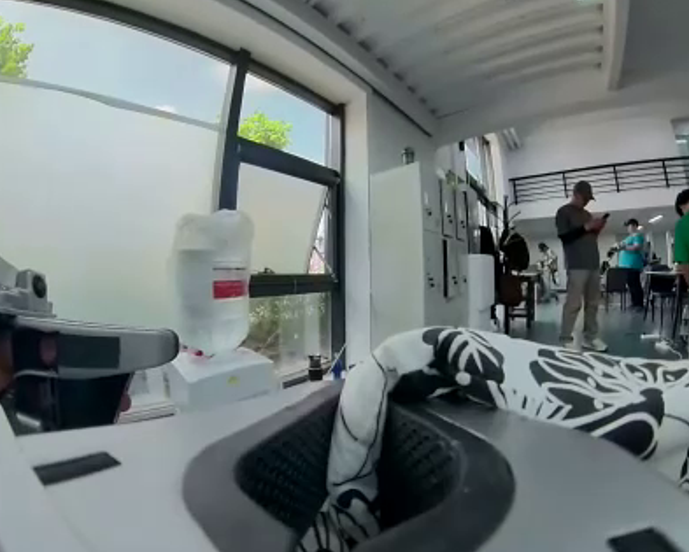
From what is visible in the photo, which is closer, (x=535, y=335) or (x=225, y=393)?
(x=225, y=393)

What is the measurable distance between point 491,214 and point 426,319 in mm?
4621

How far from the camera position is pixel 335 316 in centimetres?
202.5

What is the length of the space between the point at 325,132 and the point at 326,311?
4.796 feet

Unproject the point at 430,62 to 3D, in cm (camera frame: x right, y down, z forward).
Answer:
(68.5, -174.1, 169.8)

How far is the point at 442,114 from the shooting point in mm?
2473

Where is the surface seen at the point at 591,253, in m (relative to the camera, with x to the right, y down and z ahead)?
(2.287, -0.165, 1.881)

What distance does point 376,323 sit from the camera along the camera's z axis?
1.795 m

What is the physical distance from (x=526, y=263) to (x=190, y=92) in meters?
3.348

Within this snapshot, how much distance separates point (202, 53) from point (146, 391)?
6.451 ft

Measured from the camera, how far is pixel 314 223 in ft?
6.427

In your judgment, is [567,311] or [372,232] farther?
[567,311]

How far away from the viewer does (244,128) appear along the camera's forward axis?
149.0 cm

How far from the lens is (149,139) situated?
1.101 metres

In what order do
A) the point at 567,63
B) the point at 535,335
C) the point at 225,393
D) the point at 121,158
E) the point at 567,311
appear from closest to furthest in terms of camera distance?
the point at 225,393
the point at 121,158
the point at 567,63
the point at 567,311
the point at 535,335

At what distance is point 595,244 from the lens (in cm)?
188.4

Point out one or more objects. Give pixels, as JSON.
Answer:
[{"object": "cushion", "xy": [575, 402]}]

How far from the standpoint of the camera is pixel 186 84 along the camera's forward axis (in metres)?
1.183
